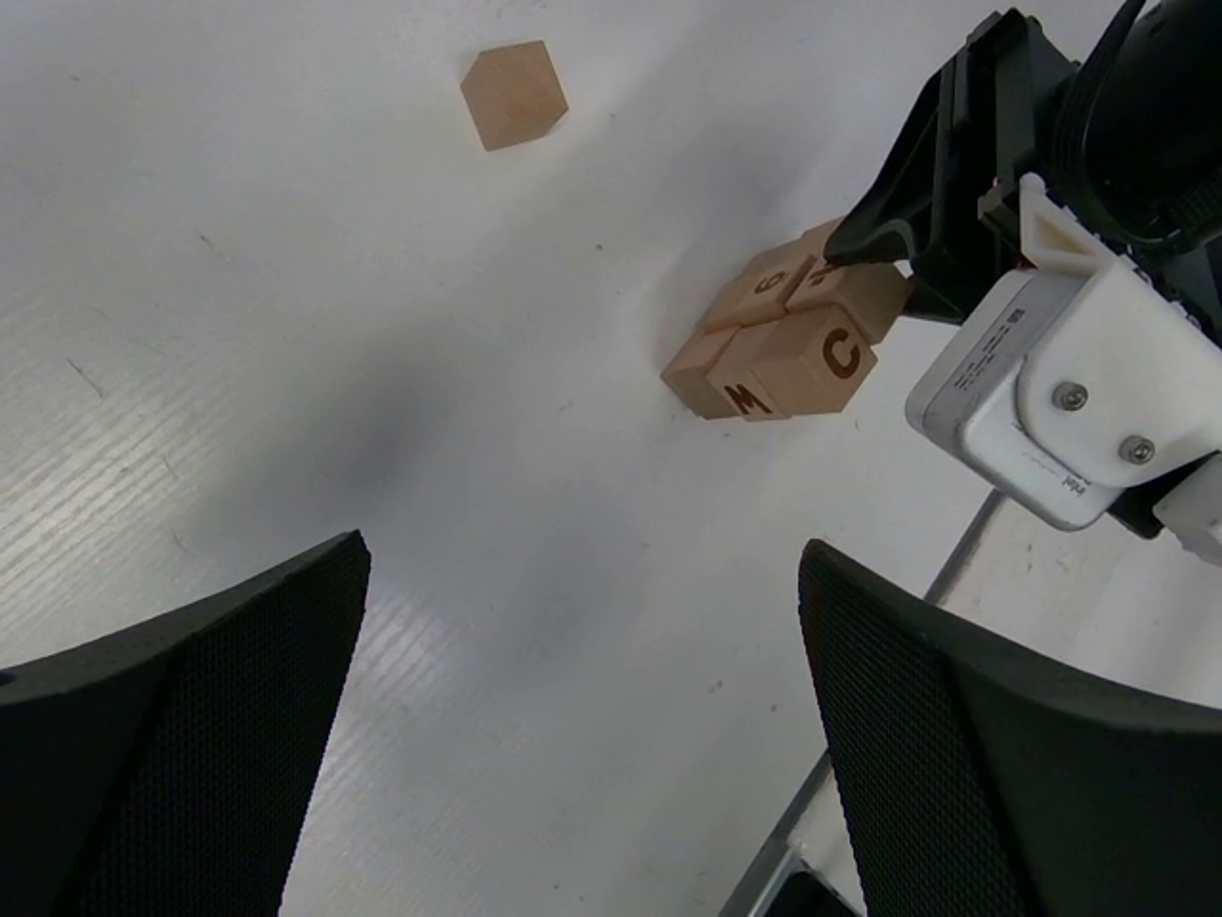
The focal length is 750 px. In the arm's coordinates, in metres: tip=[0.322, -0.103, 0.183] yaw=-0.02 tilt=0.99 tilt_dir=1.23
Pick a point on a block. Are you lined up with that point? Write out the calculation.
Block: at (510, 85)
Going straight down, the gripper lands at: (413, 516)
Gap right in the picture ≈ 0.029 m
Gap up in the picture ≈ 0.175 m
Picture right, in the arm's axes = (cos(yaw), sin(yaw)) = (cos(-0.02), sin(-0.02)) = (1.000, -0.020)
Picture up, in the arm's axes = (-sin(yaw), cos(yaw)) = (0.020, 1.000)
Move = gap right × picture right + gap up × picture up = 0.029 × (1.000, -0.020) + 0.175 × (0.020, 1.000) = (0.033, 0.174) m
New position = tip + move = (0.322, -0.103) + (0.033, 0.174) = (0.355, 0.071) m
Distance to move = √(0.033² + 0.174²) = 0.177 m
Lined up (within 0.02 m)? 0.177 ≥ 0.02, so no
